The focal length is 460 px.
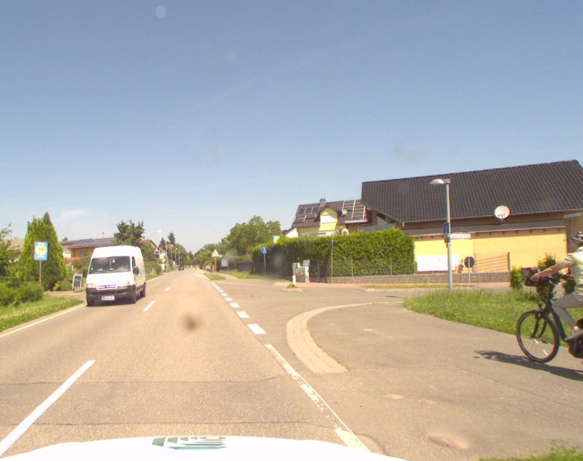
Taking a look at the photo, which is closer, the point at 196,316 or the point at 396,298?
the point at 196,316

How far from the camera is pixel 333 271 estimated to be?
1283 inches

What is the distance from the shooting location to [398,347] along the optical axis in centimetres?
816

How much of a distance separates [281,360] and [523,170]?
38772 mm

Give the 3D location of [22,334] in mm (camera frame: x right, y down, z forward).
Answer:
(-6331, 2396, 9545)

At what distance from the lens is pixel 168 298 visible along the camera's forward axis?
780 inches

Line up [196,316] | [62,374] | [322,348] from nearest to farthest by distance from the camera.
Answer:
1. [62,374]
2. [322,348]
3. [196,316]

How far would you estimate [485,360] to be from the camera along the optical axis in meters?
7.24

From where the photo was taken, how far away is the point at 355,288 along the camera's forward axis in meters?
26.9

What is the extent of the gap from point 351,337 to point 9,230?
48.5 ft

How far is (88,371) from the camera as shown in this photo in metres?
5.93

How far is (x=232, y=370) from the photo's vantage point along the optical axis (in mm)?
6303

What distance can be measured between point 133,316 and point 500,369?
30.5 feet

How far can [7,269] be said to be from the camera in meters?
16.6

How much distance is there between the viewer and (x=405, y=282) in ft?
86.1

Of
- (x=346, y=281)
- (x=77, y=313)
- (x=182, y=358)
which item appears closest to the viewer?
(x=182, y=358)

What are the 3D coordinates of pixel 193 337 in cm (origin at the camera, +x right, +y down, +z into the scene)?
(-206, 219, 924)

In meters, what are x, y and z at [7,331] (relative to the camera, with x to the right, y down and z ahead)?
(-7.07, 2.48, 10.04)

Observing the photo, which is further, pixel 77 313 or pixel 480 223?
pixel 480 223

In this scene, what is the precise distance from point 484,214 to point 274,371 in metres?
33.7

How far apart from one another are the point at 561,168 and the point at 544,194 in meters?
3.99

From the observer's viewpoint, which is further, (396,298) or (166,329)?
(396,298)

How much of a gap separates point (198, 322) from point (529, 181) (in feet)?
114
